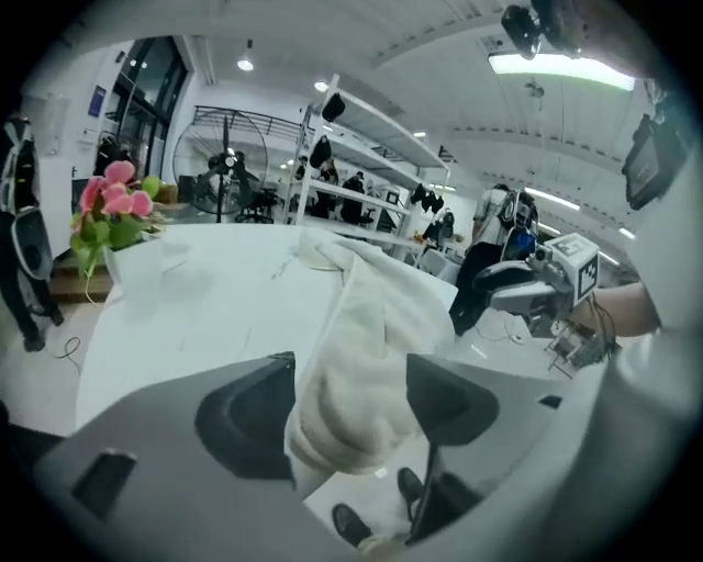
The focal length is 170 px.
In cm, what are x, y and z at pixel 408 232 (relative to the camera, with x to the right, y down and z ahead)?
(100.3, -78.9, 275.7)

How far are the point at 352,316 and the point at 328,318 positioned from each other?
0.099 feet

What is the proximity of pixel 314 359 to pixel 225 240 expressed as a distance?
0.394 m

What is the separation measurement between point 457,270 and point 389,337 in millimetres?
1591

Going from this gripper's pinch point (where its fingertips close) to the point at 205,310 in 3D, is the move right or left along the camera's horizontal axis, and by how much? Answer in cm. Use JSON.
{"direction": "left", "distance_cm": 17.2}

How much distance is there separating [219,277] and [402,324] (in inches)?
11.05

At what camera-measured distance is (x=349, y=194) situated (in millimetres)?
1462

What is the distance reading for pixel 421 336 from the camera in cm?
20.4

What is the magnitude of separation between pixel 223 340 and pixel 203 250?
0.872 ft

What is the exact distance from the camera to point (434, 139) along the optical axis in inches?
86.18

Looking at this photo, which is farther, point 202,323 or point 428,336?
point 428,336

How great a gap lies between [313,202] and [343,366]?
296.4cm

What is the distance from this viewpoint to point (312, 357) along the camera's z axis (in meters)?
0.143

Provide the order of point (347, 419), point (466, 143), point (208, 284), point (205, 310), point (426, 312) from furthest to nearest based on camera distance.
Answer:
point (466, 143)
point (426, 312)
point (208, 284)
point (205, 310)
point (347, 419)

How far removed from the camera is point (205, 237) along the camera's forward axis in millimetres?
346

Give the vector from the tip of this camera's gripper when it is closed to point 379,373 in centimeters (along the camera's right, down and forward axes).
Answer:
(1.9, 3.8, 3.2)

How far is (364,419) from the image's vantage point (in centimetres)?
9.9

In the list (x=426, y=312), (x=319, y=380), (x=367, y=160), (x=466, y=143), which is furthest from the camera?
(x=466, y=143)

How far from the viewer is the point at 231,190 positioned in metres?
1.063

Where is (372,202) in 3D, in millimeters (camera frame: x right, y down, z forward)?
(232, -778, 1629)

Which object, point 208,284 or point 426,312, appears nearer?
point 208,284

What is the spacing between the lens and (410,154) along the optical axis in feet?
6.349

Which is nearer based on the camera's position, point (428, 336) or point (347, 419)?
point (347, 419)

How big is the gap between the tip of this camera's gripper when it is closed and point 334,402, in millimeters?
46

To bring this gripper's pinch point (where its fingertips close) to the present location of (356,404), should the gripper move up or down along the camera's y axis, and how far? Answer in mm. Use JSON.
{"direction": "down", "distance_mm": 45}

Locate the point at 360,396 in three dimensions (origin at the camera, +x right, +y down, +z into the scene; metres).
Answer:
(0.008, 0.097, 0.117)

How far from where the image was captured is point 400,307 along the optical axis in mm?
255
